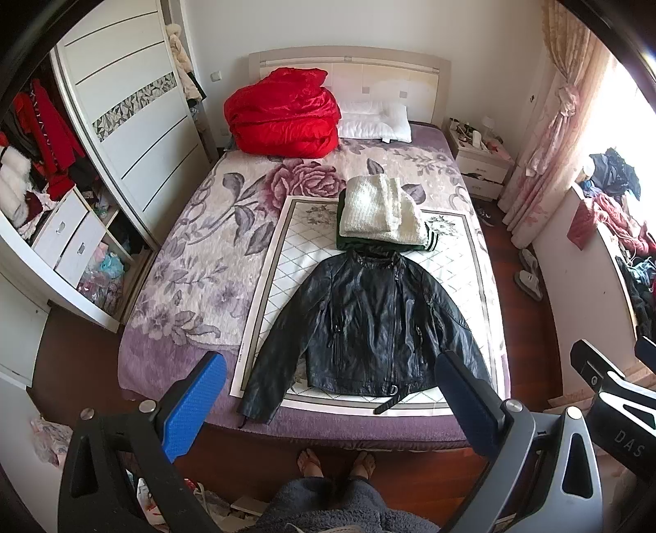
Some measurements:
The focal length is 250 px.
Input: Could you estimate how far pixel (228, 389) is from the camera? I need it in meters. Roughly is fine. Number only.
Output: 0.65
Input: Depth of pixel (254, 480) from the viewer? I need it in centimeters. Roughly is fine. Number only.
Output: 86
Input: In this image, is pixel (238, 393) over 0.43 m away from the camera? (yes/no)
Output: yes
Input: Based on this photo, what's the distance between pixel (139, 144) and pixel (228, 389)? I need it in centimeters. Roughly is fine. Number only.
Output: 151
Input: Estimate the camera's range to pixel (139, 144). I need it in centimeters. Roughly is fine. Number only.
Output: 105
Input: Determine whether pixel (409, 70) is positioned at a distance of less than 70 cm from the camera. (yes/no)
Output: no
